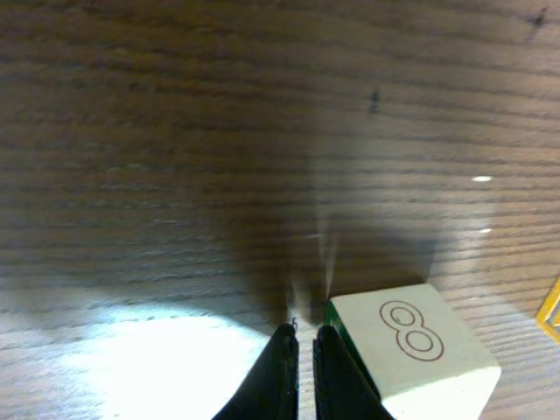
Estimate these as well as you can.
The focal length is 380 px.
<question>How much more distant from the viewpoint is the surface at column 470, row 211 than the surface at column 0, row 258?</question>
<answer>about 2.4 centimeters</answer>
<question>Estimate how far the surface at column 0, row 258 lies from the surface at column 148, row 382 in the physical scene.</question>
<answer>about 4.5 centimeters</answer>
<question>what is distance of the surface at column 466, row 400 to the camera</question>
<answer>about 8.8 centimeters</answer>
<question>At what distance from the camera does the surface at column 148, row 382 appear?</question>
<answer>about 9.5 centimeters</answer>
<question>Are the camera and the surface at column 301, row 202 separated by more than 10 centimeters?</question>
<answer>no</answer>
